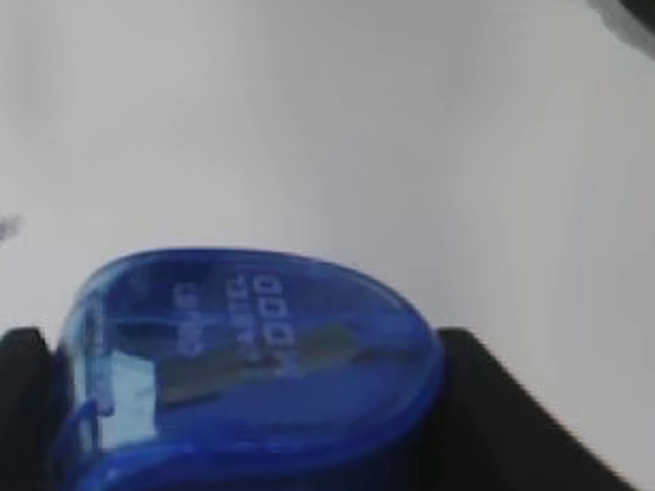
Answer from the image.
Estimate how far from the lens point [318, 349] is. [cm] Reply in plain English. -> Somewhere near 10.9 cm.
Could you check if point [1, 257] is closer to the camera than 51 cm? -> yes
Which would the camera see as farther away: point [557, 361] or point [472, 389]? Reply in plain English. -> That would be point [557, 361].
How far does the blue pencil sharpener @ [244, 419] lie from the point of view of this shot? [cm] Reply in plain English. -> Looks like 10.0 cm.
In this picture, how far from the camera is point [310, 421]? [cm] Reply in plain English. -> Depth: 10.1 cm.
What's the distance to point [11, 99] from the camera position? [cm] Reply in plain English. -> Maybe 30.2 cm.
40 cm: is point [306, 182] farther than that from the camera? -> no
